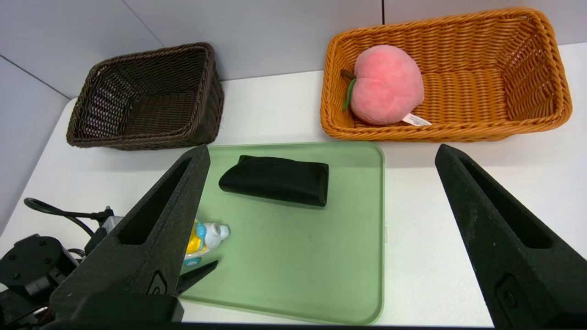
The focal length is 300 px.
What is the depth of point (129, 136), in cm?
51.0
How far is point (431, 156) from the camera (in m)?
0.449
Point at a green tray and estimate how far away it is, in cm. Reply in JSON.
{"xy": [298, 271], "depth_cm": 43.2}
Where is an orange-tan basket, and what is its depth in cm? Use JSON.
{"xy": [484, 53], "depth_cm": 45.3}
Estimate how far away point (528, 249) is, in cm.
7.2
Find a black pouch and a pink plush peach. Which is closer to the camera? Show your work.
Black pouch: at (280, 179), depth ≈ 45.7 cm
Pink plush peach: at (388, 90), depth ≈ 41.0 cm
Compare the depths: 41.0 < 45.7
Closer: pink plush peach
